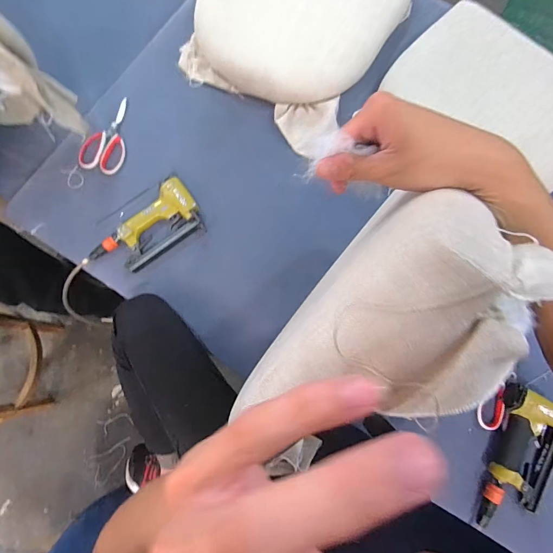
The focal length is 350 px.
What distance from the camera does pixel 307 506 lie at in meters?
0.080

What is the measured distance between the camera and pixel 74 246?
2.547 ft

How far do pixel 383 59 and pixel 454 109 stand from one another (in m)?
0.208

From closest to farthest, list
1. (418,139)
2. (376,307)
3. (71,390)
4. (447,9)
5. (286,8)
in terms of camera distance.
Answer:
(376,307) → (418,139) → (286,8) → (447,9) → (71,390)

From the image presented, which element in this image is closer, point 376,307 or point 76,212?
point 376,307

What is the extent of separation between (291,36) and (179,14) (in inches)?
12.53

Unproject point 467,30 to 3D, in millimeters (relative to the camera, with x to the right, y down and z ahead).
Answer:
(454, -586, 832)

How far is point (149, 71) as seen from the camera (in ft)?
2.766

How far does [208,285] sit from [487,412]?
1.988 ft

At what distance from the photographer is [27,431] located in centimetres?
136.0

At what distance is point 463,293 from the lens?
0.611ft

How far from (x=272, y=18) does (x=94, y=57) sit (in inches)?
17.15

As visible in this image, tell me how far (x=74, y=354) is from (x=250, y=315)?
41.49 inches

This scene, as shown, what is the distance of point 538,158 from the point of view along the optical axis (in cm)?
74.8

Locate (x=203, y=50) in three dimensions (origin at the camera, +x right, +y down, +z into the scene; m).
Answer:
(-0.174, -0.539, 0.834)

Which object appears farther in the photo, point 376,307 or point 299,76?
point 299,76

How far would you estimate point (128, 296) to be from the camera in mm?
732

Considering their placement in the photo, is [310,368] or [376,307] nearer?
[376,307]

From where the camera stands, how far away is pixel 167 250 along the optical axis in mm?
745

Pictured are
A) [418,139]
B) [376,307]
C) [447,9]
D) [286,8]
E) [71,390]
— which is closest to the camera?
[376,307]

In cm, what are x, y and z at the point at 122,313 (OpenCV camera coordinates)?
(-28.2, 6.7, 64.2)

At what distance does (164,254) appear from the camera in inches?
29.37

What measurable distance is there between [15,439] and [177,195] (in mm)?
1285
